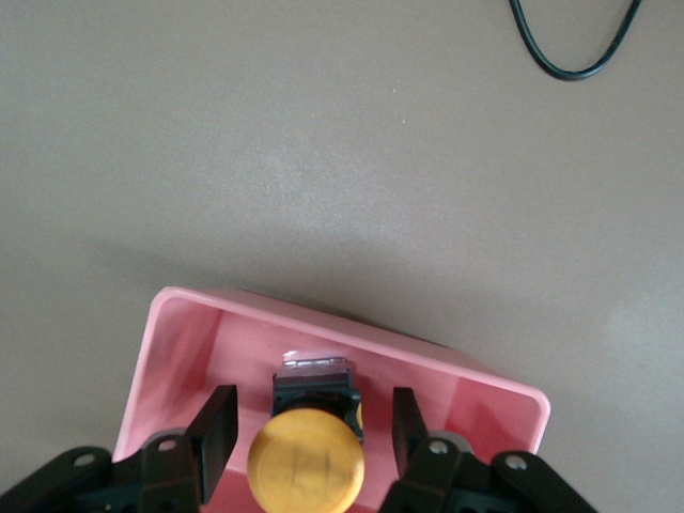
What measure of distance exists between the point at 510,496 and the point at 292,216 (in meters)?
0.153

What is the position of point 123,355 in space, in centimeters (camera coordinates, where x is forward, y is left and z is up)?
(21.3, 11.5, -5.0)

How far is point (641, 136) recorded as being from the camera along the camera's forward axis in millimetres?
214

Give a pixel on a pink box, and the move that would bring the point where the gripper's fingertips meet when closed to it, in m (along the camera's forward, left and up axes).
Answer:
[181,353], offset (0.005, 0.056, 0.021)

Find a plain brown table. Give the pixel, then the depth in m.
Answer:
(320, 138), 0.210 m

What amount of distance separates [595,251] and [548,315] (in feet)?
0.137

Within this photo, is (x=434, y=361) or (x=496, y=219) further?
(x=496, y=219)

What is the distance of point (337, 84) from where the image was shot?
0.209 m

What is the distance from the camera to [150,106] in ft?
0.680

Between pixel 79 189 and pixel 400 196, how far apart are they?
163mm

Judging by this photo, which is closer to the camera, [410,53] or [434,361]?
[434,361]

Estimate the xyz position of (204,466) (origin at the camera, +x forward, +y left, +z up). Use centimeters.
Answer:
(12.0, 4.1, -6.1)

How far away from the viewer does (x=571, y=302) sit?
0.217m

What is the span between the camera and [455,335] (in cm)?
21.6

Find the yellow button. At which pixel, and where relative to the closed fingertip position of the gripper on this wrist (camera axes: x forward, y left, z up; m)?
(307,462), offset (-0.032, 0.001, -0.006)

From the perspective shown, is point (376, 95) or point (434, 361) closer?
point (434, 361)

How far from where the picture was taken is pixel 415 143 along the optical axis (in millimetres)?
211

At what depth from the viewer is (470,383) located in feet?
0.664

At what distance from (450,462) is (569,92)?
195mm

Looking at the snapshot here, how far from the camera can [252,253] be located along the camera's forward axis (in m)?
0.212
